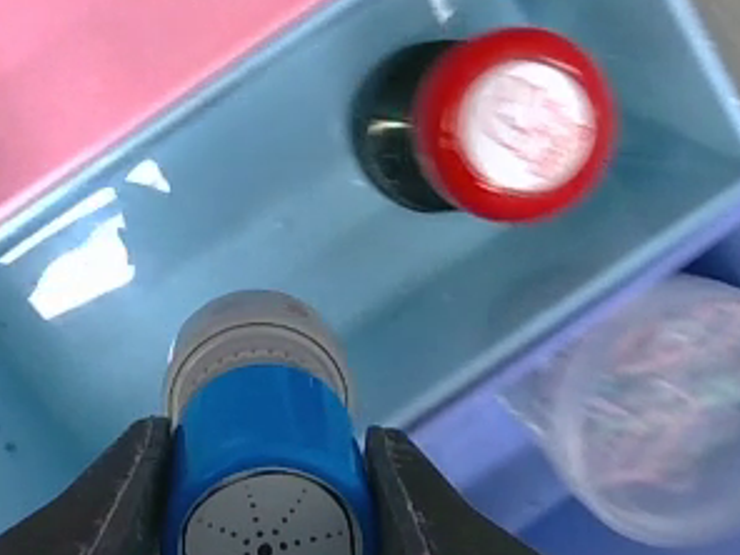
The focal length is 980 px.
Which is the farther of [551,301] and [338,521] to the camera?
[551,301]

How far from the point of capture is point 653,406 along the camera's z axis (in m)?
0.223

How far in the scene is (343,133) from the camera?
0.251 metres

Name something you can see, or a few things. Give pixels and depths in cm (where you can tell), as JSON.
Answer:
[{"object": "red-capped cylinder", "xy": [488, 131], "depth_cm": 17.7}, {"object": "clear round box", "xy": [663, 406]}]

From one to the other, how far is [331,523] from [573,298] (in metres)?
0.091

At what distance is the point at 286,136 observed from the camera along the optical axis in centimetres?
24.8

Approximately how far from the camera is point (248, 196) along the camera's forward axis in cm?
24.9

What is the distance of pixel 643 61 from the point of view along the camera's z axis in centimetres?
20.8

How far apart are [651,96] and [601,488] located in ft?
0.278

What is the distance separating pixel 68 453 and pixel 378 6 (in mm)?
137

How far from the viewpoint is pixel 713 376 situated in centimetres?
22.4

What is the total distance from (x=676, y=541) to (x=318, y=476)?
0.426ft

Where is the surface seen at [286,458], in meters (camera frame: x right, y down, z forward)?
(-0.010, 0.021, 0.114)

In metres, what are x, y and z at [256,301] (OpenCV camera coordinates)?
(-0.019, 0.004, 0.159)

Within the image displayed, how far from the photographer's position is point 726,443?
0.222m

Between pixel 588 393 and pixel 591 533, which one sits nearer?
pixel 588 393

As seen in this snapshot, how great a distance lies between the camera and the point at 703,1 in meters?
0.266
